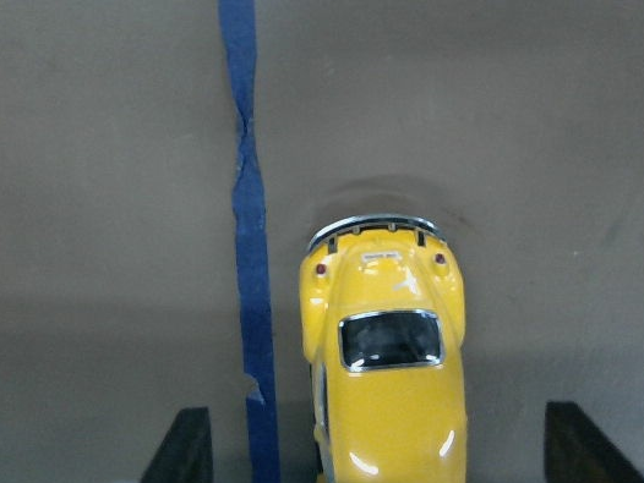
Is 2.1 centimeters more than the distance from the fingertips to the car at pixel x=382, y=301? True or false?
false
